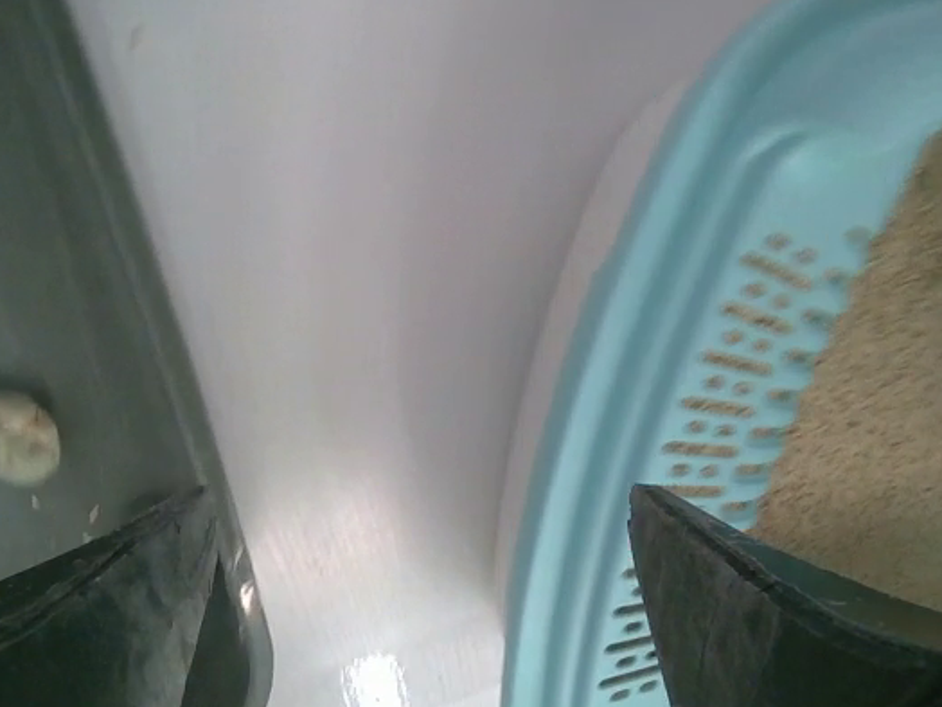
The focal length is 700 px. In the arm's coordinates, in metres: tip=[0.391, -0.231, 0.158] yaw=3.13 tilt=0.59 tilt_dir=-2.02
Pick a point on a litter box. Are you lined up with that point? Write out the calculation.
Litter box: at (680, 346)
Spot straight below the gripper: (327, 343)
Gap right in the image ≈ 0.088 m
Gap up in the image ≈ 0.017 m
Image right, in the arm's axes = (cos(yaw), sin(yaw)) = (cos(3.13), sin(3.13)) = (-1.000, 0.012)
Image up, in the arm's axes = (-sin(yaw), cos(yaw)) = (-0.012, -1.000)
Move = gap right * image right + gap up * image up = 0.088 * (-1.000, 0.012) + 0.017 * (-0.012, -1.000) = (-0.088, -0.016) m
Goal = tip + move = (0.391, -0.231) + (-0.088, -0.016) = (0.303, -0.247) m
Length of the move = sqrt((-0.088)^2 + (-0.016)^2) = 0.089 m
Lined up (within 0.02 m)? 0.089 >= 0.02, so no
